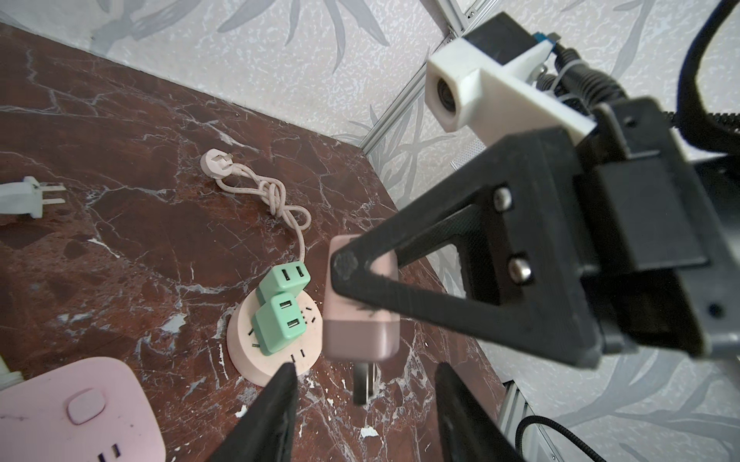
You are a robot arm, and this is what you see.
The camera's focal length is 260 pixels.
1. A card covers exactly one half of the image, right or left. Which half must it be if the pink power strip is showing?
right
2. Copying the photo's arrangement of the pink power strip and the green plug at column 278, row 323 onto a shelf, which side would the pink power strip occupy, right or left?
left
3. Moving the green plug and the pink power strip only sideways so that one eclipses the other as seen from the camera, which gets eclipsed, the green plug or the pink power strip?
the green plug
4. With two side-by-side cameras at this spot, which would have the smaller pixel offset between views: the green plug or the pink power strip?
the green plug
5. If the picture loses rows of pixels from its bottom, does the green plug outlast the pink power strip?
yes
